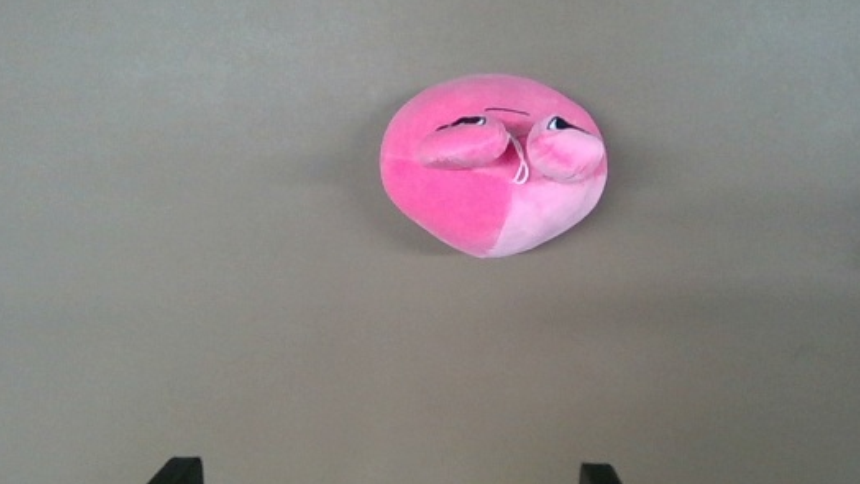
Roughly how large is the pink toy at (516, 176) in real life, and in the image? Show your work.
Physical size ≈ 16.9 cm
Opposite edges: (405, 103), (580, 219)
Size in pixels = √((580 − 405)² + (219 − 103)²) = 210 px
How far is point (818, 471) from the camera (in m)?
0.630
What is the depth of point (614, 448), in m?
0.643
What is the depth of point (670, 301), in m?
0.604
